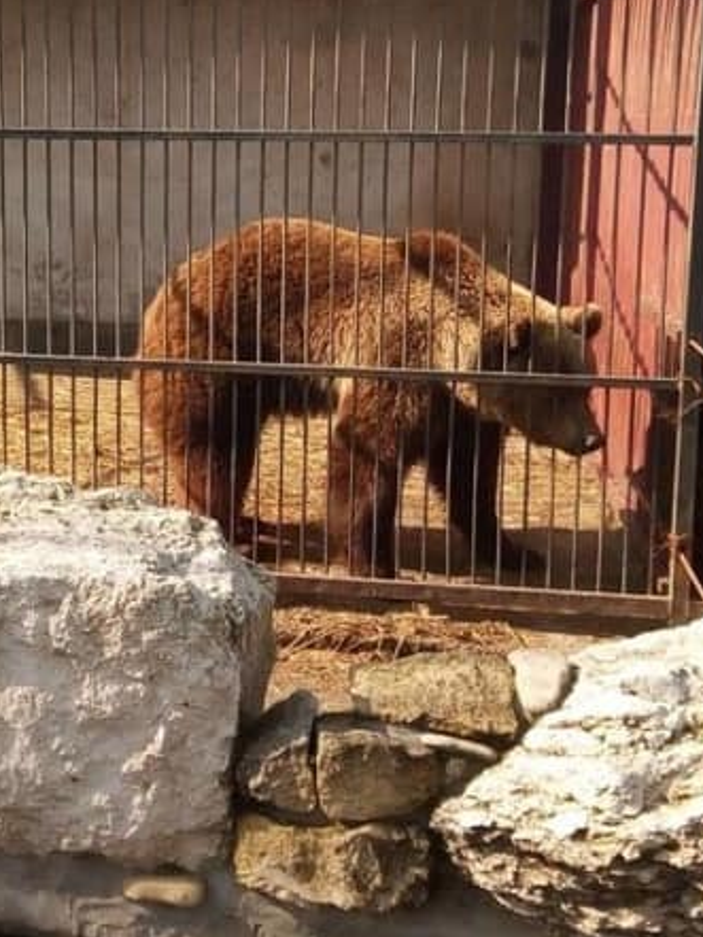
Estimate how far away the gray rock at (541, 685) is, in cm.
377.3
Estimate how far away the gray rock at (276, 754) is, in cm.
375.6
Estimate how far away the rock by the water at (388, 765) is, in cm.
368.9
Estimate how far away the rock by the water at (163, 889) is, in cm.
380.3
